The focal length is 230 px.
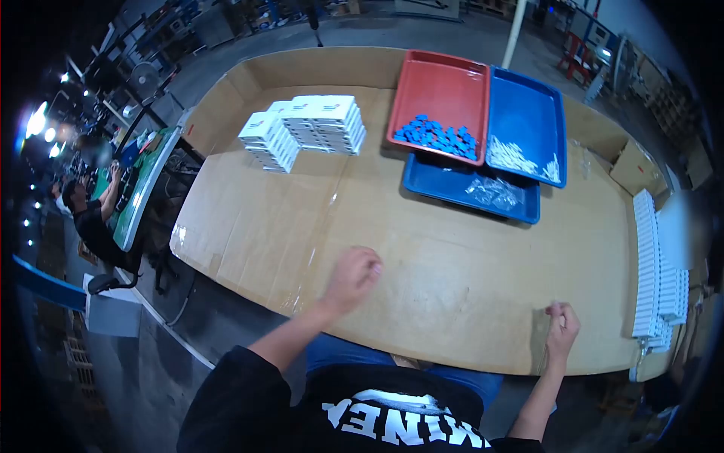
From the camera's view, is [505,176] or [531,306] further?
[505,176]

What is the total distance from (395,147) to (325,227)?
0.293 m

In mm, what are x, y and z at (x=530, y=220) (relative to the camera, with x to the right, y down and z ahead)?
(387, -30, 457)

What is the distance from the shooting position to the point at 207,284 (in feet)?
4.411

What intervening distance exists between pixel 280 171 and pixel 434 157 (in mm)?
426

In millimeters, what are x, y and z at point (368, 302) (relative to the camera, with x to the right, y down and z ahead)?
(0, 148, 486)

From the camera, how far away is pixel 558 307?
0.330m

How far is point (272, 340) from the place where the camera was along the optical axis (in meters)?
0.362

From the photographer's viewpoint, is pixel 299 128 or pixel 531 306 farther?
pixel 299 128

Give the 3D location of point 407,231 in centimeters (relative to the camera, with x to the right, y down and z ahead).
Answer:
(9.0, -0.4, 53.5)

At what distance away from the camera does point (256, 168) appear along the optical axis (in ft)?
2.114

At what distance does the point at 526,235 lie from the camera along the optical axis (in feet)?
1.595

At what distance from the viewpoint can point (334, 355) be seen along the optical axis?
48.3 centimetres

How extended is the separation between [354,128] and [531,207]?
49.2 centimetres

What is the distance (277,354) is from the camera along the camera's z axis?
0.355 m

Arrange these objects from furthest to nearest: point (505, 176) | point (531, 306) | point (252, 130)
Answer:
point (505, 176)
point (252, 130)
point (531, 306)

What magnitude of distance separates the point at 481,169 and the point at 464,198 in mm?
113

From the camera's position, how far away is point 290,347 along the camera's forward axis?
1.193ft

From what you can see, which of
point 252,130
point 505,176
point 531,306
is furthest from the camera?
point 505,176

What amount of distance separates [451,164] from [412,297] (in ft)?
1.123

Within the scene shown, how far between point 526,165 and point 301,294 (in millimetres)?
641

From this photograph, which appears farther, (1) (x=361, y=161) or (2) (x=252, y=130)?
(1) (x=361, y=161)

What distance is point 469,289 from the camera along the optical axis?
472 mm
